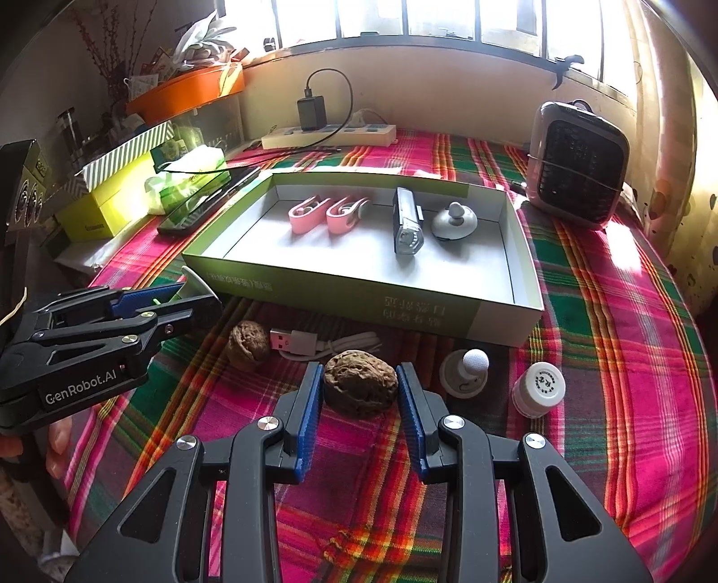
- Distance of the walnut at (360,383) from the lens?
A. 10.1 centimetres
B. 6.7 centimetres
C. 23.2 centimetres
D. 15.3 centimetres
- A
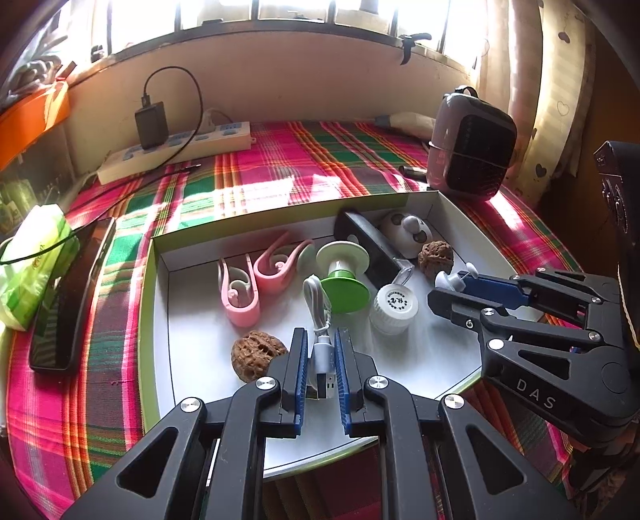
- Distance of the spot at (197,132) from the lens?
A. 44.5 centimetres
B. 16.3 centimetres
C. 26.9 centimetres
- C
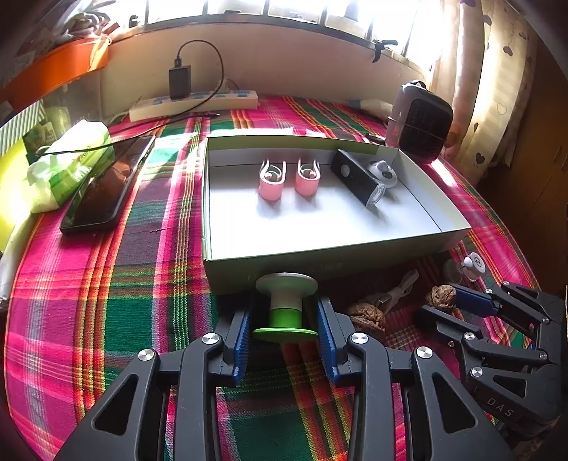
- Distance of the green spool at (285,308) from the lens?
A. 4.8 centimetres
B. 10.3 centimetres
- B
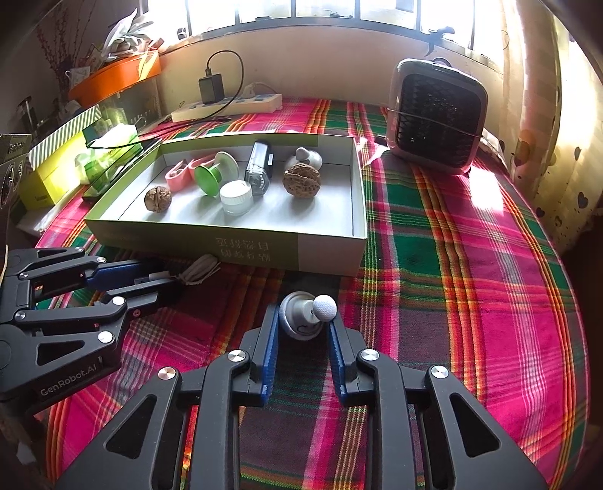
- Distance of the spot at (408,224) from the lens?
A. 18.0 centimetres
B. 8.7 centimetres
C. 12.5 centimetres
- A
